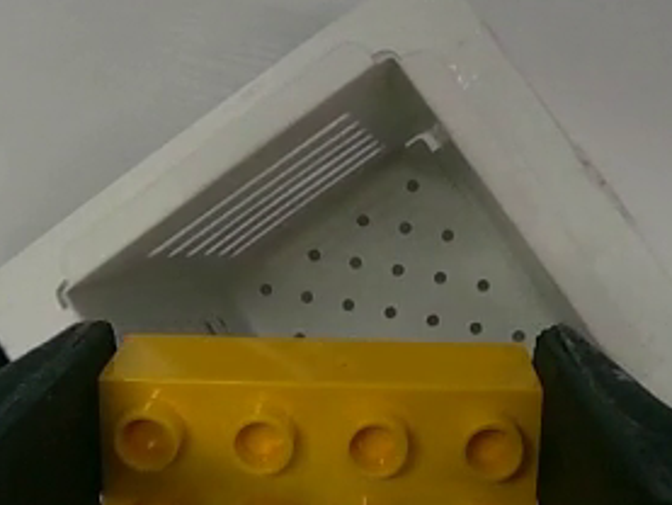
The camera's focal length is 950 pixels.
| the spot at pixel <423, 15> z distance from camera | 6.5 inches. |
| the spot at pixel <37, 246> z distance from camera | 6.9 inches. |
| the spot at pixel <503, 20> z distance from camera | 11.4 inches. |
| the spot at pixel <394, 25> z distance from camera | 6.5 inches. |
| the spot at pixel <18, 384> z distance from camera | 4.6 inches. |
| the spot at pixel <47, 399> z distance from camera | 4.6 inches. |
